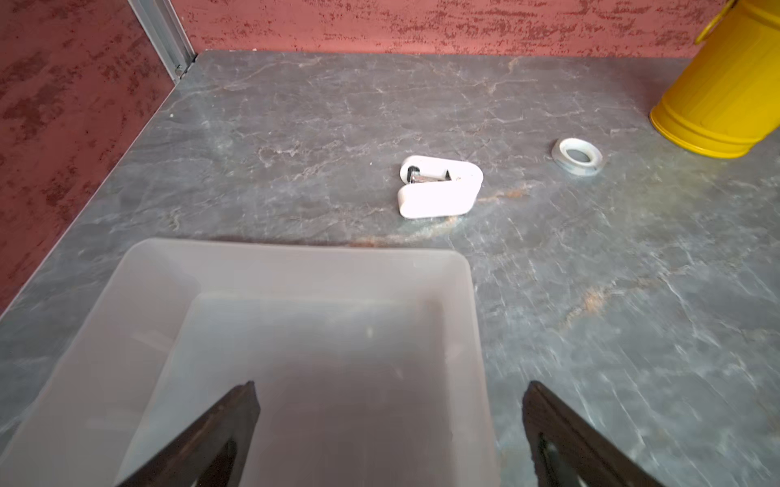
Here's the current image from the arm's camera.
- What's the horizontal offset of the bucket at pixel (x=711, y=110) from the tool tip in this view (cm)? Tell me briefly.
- Best guess: 31.1 cm to the right.
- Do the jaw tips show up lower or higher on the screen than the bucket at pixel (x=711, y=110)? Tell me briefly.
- The jaw tips are lower in the frame.
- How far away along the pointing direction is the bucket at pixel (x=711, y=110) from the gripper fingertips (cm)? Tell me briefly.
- Looks like 22.3 cm.
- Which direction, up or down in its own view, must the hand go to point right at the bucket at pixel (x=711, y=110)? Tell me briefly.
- Up, in the image.
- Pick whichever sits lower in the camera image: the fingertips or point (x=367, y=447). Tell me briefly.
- Point (x=367, y=447) is lower in the camera image.
